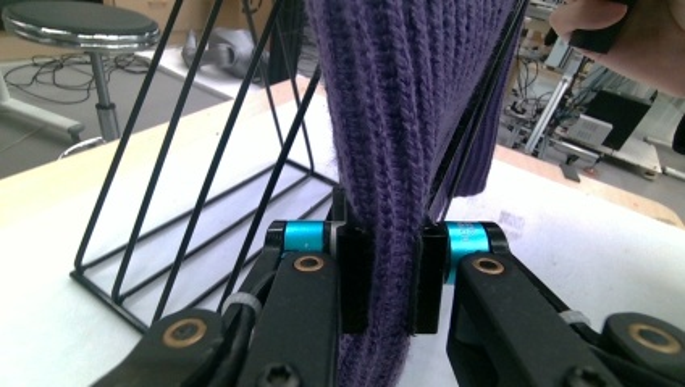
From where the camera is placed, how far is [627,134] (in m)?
2.311

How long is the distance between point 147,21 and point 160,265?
3.256ft

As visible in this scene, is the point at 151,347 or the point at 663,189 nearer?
the point at 151,347

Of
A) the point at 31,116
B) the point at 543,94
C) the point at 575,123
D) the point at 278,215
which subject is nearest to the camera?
the point at 278,215

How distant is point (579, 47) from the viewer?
22.9 centimetres

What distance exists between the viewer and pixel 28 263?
0.644 feet

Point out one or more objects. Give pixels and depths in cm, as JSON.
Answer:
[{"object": "ribbed hat", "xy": [396, 162], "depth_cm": 7.9}]

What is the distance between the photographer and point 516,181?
40.4cm

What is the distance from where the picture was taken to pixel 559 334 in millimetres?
53

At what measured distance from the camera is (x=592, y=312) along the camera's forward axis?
25.2 cm

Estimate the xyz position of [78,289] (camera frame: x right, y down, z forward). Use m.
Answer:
(-0.144, 0.053, 0.189)

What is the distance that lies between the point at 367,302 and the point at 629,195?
55.5cm

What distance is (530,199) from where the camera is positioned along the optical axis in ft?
1.233

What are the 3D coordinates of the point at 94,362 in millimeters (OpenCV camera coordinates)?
(-116, 79, 162)

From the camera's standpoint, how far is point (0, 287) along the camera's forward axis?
0.598 ft

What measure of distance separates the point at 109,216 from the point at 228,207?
0.257 ft

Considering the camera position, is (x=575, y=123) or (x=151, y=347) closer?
(x=151, y=347)

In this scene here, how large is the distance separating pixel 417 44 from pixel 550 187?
40.5 centimetres
